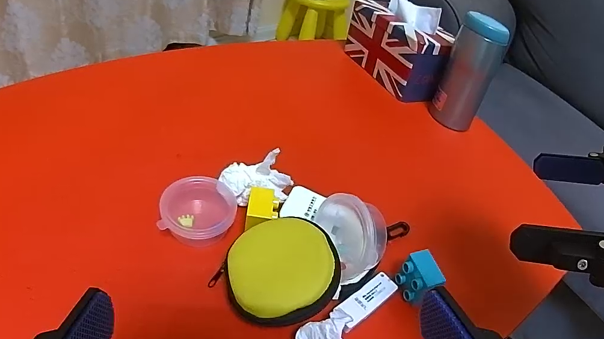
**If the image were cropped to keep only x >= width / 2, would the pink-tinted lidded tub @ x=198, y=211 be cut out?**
Yes

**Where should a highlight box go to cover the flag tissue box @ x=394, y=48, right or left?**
Right

